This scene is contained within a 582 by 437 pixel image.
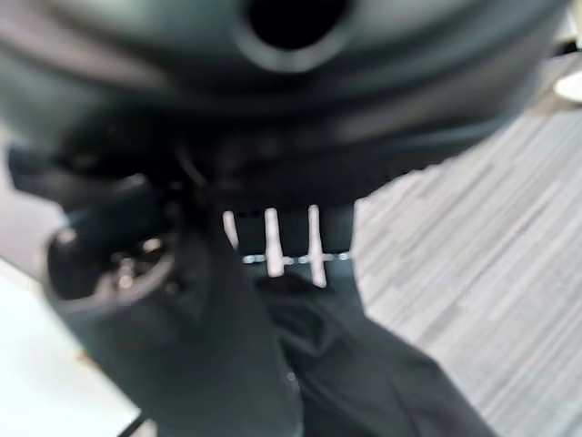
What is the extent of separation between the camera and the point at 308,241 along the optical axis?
0.382 feet

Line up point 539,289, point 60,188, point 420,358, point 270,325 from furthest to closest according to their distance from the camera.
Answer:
point 539,289, point 420,358, point 270,325, point 60,188

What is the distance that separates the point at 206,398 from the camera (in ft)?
0.202

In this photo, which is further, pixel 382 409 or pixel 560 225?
pixel 560 225

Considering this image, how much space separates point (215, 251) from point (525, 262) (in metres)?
0.729

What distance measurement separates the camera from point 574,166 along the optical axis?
0.634 meters

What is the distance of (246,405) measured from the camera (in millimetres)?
67

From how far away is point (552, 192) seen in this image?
63.1cm

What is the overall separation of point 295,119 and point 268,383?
0.064 metres

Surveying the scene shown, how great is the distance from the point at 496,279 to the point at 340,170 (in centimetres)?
69.3

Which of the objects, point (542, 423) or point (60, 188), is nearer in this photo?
point (60, 188)

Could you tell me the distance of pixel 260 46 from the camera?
0.042m

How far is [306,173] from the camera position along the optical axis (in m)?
0.065

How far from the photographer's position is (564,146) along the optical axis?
0.683 meters

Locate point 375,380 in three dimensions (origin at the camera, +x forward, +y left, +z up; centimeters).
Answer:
(8.8, -2.7, -4.9)

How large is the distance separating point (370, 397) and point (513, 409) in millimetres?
556

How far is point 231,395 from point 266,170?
5.3cm

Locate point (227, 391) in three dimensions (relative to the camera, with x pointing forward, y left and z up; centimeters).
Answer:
(6.3, 1.4, -3.7)

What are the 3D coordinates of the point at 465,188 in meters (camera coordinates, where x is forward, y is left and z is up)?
(0.807, -0.513, 0.117)

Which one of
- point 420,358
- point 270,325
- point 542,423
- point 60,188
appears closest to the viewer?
point 60,188

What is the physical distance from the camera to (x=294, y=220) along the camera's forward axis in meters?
0.109

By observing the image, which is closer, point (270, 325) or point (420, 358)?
point (270, 325)

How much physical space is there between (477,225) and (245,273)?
80.4cm
